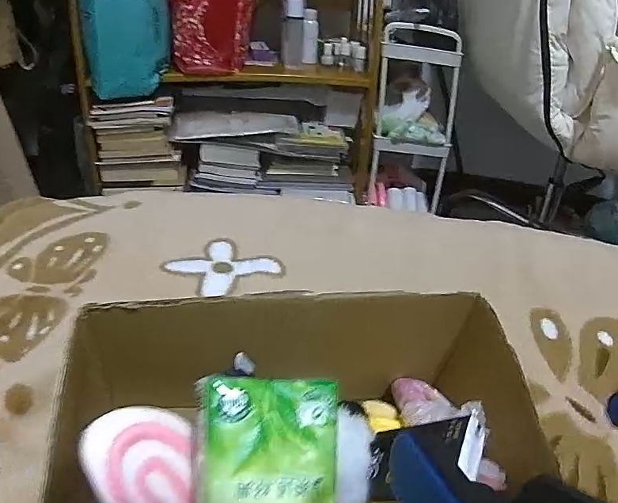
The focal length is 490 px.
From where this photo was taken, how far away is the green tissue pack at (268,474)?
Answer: 0.163 m, roughly.
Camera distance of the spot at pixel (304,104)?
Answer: Close to 1.195 m.
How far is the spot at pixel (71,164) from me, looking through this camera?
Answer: Roughly 1.110 m.
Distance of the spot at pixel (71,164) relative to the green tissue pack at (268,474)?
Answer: My estimate is 1.149 m.
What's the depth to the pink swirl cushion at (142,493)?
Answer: 0.172 m.
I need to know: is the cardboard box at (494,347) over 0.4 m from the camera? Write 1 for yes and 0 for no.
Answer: 0
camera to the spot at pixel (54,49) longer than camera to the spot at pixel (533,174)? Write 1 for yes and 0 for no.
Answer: 0
